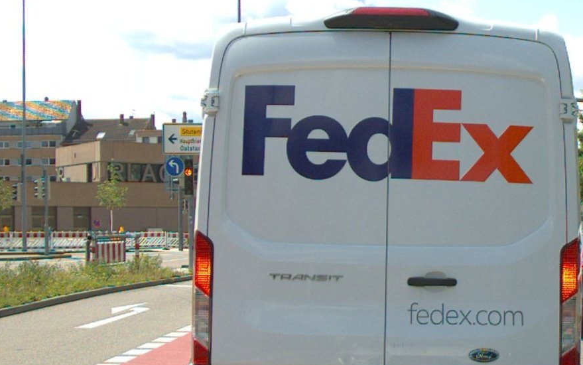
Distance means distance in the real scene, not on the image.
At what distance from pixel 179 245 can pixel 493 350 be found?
66443 mm

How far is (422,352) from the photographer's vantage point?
5.00 meters

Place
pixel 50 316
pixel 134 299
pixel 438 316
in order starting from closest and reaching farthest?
pixel 438 316, pixel 50 316, pixel 134 299

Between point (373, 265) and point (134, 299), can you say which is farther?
point (134, 299)

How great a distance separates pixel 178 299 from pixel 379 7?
17.5m

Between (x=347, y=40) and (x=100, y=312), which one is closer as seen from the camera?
(x=347, y=40)

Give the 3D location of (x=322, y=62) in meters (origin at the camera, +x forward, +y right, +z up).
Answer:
(5.30, 0.16, 0.56)

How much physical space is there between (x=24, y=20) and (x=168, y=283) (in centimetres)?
3044

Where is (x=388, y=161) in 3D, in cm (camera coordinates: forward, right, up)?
(520, 47, 10)

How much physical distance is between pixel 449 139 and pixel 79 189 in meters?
77.4

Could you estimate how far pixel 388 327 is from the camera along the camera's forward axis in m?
5.10

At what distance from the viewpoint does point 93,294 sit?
871 inches

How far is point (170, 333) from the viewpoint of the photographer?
15343mm

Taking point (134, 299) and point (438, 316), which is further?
point (134, 299)

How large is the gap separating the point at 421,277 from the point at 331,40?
1186mm

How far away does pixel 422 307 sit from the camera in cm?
509

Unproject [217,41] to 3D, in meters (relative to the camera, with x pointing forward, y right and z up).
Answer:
(5.33, -0.35, 0.65)

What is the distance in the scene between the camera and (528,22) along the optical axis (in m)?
5.25

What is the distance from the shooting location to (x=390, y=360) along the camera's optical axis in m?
5.07

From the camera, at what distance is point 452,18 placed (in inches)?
206

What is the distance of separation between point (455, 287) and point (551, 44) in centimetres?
126

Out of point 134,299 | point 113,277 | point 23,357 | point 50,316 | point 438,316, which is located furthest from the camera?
point 113,277

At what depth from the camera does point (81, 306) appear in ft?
65.7
